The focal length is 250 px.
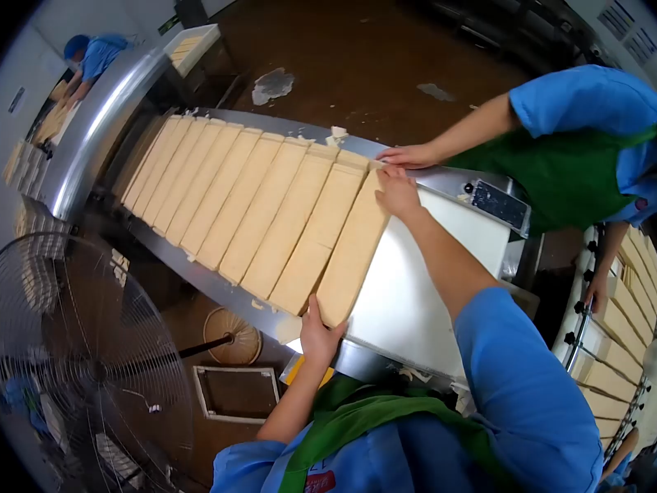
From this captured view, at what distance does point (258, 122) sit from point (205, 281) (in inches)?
20.48

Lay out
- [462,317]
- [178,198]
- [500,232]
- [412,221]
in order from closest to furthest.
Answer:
[462,317] < [412,221] < [500,232] < [178,198]

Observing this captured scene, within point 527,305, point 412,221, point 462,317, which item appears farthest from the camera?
point 527,305

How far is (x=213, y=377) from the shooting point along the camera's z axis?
1.454 metres

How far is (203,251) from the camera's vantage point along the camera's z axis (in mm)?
597

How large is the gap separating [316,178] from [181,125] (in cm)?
60.7

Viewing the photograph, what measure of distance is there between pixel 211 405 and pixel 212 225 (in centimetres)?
154.7

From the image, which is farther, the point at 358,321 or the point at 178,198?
the point at 178,198

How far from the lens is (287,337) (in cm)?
54.4

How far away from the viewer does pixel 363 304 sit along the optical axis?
21.86 inches

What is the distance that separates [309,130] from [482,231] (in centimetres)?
54.5

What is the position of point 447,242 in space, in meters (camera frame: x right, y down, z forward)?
(0.185, -0.006, 0.362)

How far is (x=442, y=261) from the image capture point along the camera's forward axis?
338 mm

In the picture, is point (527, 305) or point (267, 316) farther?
point (527, 305)

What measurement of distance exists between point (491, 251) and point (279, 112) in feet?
6.307

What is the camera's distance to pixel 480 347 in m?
0.218

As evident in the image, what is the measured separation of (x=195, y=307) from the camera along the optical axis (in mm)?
1408

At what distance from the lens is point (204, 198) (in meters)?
0.631

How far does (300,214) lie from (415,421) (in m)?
0.468

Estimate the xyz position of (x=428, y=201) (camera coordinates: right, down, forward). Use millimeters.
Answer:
(256, -117, 609)

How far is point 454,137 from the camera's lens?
46.3cm

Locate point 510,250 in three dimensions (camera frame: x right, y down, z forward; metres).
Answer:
(1.216, 0.026, 1.383)
